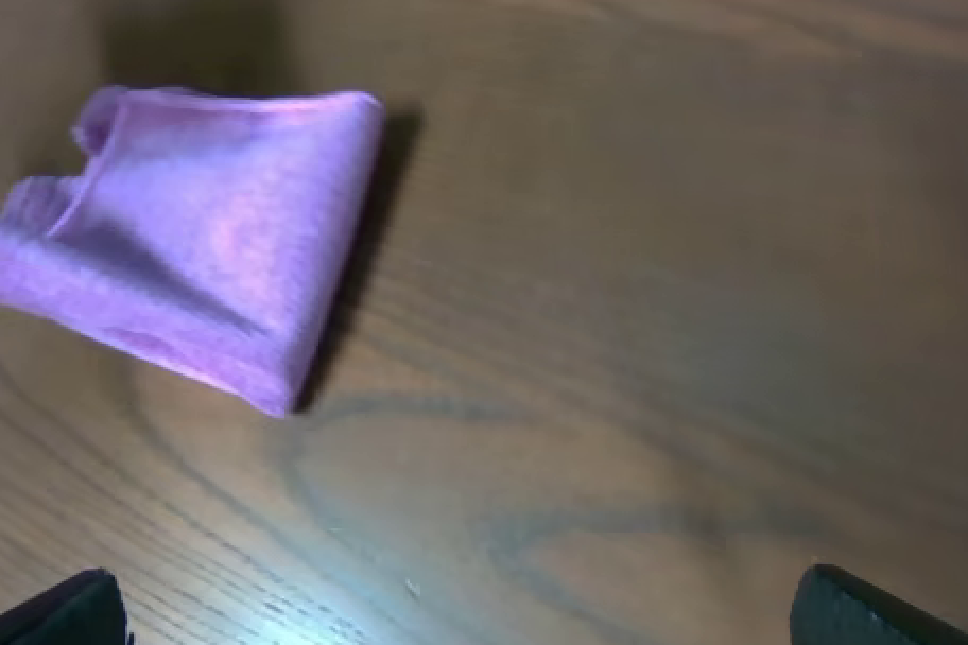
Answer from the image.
Q: Still short of the cloth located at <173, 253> after the jaws advance 0.1 m straight ahead? Write 1 for yes and 0 for no.
A: 1
Q: By how much, and which way, is the cloth off to the side of the gripper (metres)?
A: 0.117 m left
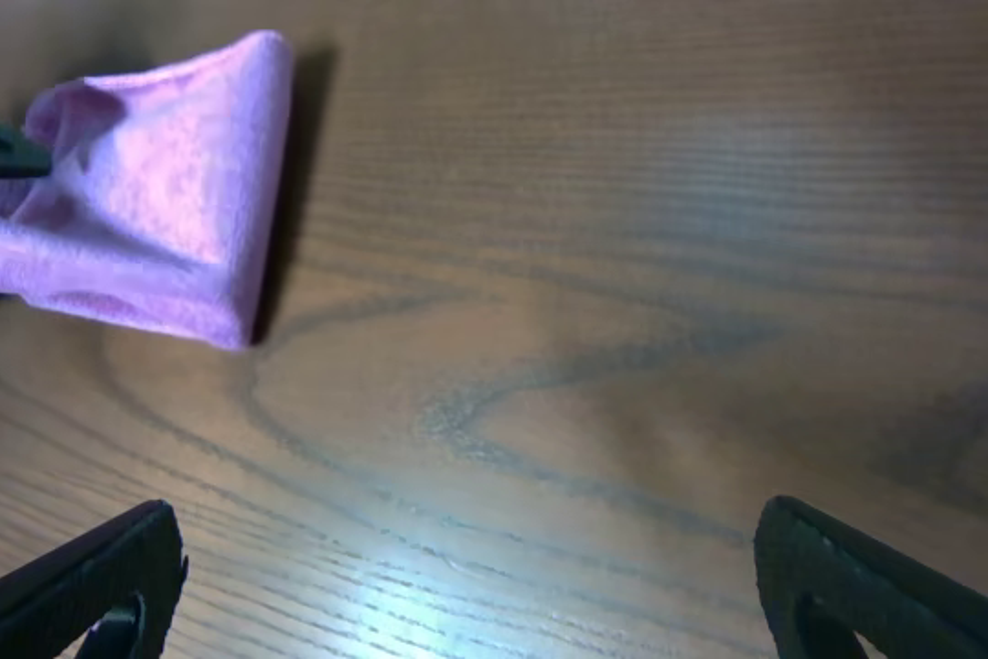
Q: Still short of the cloth located at <125, 240> after the jaws advance 0.07 m straight ahead? Write 1 for yes and 0 for no.
A: 1
Q: By how much, and which way, is the cloth located at <125, 240> off to the side of the gripper (metres)?
A: 0.141 m left
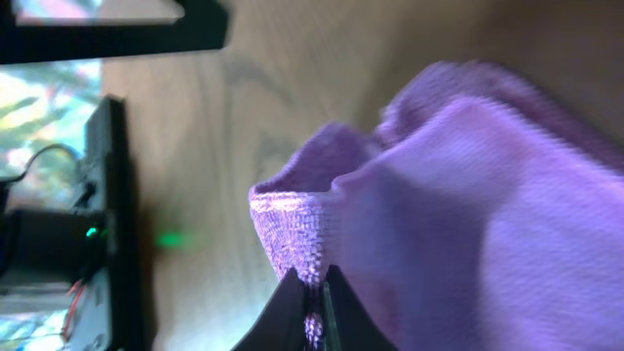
Q: Still short of the cloth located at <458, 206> after the jaws advance 0.08 m straight ahead? Write 1 for yes and 0 for no.
A: 0
Q: By how much, and which way, is the cloth off to the side of the gripper (metres)?
A: 0.057 m right
